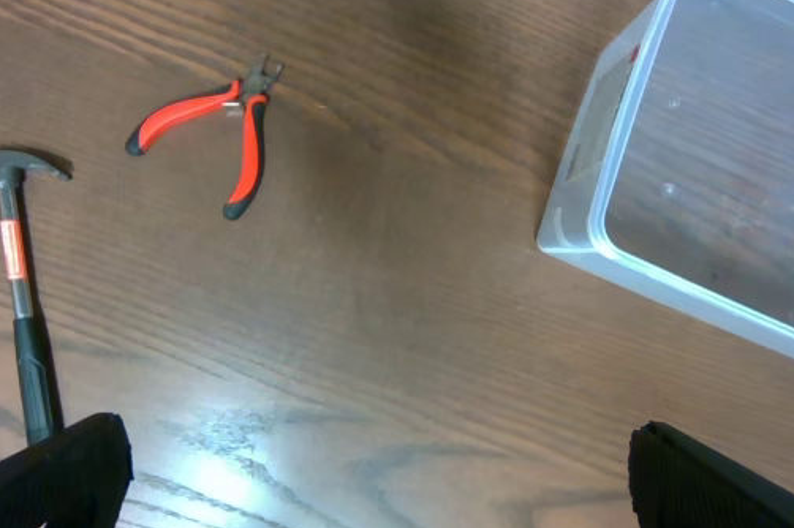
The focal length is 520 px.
<question>What is the current distance between the fingertips and the hammer in meters? A rough figure will do. Leave out the unit.</question>
<answer>0.32</answer>
<question>Is the pliers on the gripper's line, within 0.046 m?</question>
<answer>no</answer>
<question>What forward distance along the gripper's axis separates the fingertips from the pliers in meters? A rough figure will do. Leave out the unit.</question>
<answer>0.28</answer>
